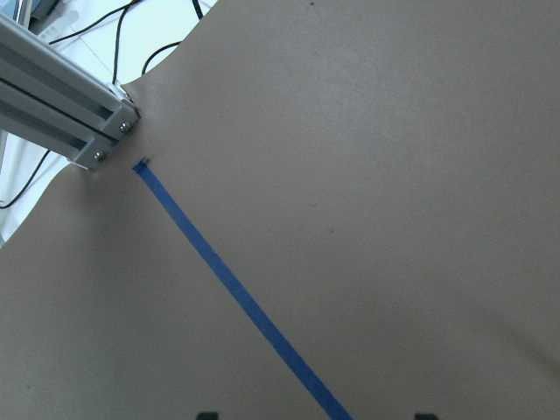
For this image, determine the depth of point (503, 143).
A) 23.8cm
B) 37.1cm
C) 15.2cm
A)
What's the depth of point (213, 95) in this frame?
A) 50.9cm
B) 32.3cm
B)
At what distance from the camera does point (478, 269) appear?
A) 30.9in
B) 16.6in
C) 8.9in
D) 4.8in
C)
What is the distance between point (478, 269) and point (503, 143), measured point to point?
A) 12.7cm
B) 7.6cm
B)
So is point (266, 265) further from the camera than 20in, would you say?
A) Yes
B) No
B)
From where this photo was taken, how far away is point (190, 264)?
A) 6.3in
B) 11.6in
B)
